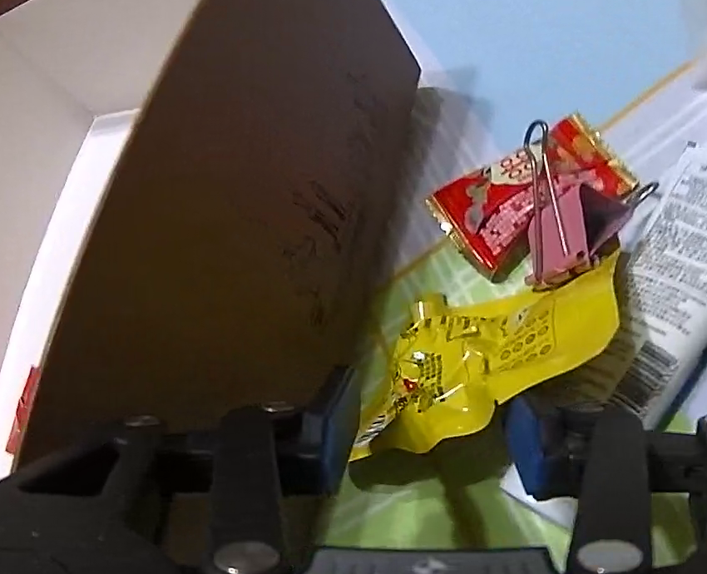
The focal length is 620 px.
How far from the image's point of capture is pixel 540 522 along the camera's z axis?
0.173 m

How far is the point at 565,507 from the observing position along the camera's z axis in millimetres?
169

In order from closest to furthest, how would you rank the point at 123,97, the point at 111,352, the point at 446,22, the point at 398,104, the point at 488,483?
the point at 111,352 → the point at 488,483 → the point at 398,104 → the point at 446,22 → the point at 123,97

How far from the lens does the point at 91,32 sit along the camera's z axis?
290mm

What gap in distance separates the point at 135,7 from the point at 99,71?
0.254 ft

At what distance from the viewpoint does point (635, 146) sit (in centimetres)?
20.8

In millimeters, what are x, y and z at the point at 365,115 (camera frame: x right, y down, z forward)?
(4, -63, 223)

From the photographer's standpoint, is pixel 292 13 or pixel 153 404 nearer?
pixel 153 404

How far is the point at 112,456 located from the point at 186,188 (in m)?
0.078

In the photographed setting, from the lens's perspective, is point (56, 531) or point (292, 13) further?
point (292, 13)

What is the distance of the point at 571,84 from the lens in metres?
0.233

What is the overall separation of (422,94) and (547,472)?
0.209 meters

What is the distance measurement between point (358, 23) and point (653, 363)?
0.506 feet

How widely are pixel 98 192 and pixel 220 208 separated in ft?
0.740

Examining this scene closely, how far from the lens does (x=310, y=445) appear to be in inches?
4.21

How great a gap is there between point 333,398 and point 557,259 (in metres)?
0.095

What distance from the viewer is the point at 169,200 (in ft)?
0.484

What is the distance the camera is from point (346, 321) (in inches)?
8.71

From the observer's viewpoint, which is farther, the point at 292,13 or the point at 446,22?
the point at 446,22

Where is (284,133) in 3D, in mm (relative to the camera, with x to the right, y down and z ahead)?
(-22, -46, 183)

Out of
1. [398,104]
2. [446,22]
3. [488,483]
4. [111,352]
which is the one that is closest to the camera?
[111,352]

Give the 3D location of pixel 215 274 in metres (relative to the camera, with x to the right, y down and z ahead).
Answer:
(-0.037, -0.003, 0.163)

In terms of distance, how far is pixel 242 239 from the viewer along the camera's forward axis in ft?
0.564
